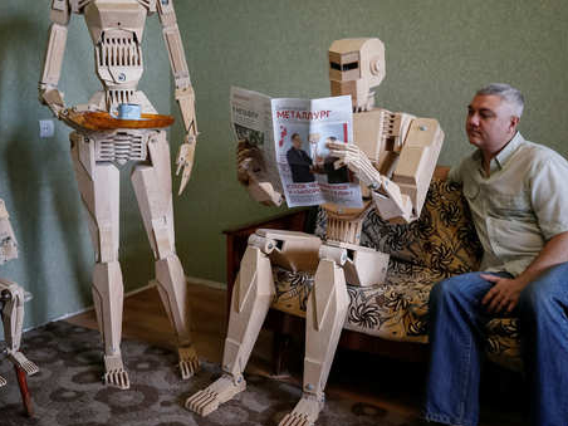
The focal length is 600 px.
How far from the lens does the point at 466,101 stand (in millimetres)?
2812

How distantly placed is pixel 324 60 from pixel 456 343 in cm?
172

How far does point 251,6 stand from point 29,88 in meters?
1.27

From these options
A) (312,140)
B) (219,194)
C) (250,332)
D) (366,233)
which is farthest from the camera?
(219,194)

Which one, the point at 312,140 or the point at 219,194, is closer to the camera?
the point at 312,140

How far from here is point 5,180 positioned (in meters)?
2.76

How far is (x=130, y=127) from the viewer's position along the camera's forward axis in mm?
2148

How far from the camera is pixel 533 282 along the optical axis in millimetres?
1872

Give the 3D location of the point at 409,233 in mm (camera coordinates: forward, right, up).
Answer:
(2646, 543, -86)

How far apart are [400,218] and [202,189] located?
179cm

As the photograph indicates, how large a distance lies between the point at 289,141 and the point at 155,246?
89cm

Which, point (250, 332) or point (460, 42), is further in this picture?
point (460, 42)

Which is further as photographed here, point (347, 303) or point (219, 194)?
point (219, 194)

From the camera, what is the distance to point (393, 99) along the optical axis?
2.97 meters

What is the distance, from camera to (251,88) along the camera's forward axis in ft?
10.9

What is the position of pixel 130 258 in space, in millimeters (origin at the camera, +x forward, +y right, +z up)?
(3488, -896, -262)

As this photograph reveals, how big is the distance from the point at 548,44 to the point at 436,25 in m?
0.50

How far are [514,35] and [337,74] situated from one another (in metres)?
1.05

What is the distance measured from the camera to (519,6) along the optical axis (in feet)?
8.69

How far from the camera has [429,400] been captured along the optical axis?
6.36ft

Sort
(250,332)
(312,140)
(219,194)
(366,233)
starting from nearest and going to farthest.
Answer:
1. (312,140)
2. (250,332)
3. (366,233)
4. (219,194)

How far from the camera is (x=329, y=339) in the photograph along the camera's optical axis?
2138mm

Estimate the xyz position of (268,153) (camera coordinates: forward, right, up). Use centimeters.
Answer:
(202, -5, 20)
